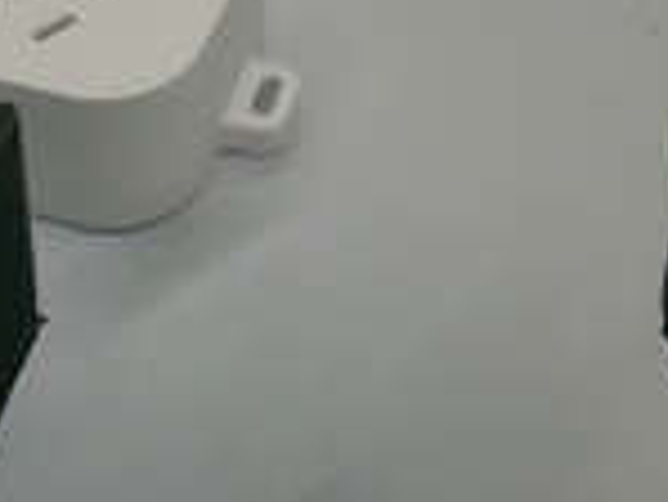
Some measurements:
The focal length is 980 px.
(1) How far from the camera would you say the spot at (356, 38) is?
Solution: around 20.7 centimeters
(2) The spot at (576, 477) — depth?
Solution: around 14.8 centimeters
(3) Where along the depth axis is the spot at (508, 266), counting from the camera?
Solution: around 17.2 centimeters
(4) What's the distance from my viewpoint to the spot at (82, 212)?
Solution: around 16.4 centimeters
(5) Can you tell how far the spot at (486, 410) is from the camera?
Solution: around 15.3 centimeters
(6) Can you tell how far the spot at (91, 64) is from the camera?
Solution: around 15.0 centimeters
